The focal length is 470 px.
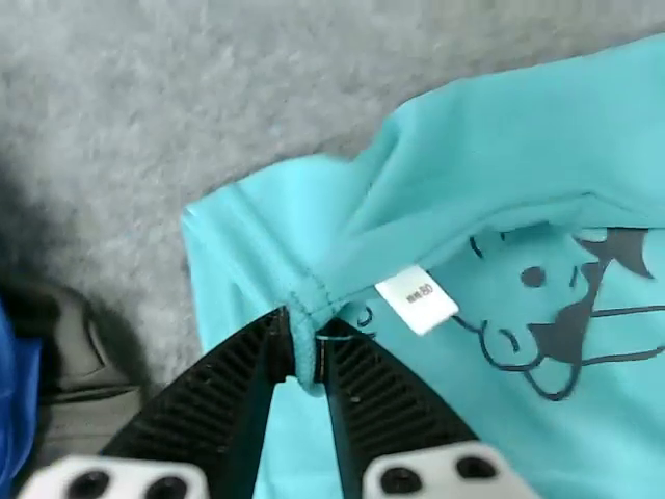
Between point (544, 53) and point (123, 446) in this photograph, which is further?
point (544, 53)

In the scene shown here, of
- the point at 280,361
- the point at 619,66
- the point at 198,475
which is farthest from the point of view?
the point at 619,66

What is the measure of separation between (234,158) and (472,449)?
13.4 centimetres

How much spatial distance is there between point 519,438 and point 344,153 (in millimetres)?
117

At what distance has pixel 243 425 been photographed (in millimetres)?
88

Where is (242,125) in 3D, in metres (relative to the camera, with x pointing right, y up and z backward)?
(-0.029, 0.044, -0.178)

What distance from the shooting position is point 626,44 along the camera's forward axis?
176 mm

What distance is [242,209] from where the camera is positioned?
6.52 inches

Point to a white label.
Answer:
(416, 301)

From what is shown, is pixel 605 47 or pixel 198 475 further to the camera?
pixel 605 47

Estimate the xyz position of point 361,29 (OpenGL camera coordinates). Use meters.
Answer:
(0.015, 0.078, -0.174)

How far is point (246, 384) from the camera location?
0.098 metres

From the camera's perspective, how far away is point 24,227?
0.594 feet

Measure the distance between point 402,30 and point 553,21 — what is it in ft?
0.184

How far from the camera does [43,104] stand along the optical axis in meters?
0.176

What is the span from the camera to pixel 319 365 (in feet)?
0.395

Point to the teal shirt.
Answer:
(499, 199)

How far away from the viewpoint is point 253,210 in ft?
0.544

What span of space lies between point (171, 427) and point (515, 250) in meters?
0.127
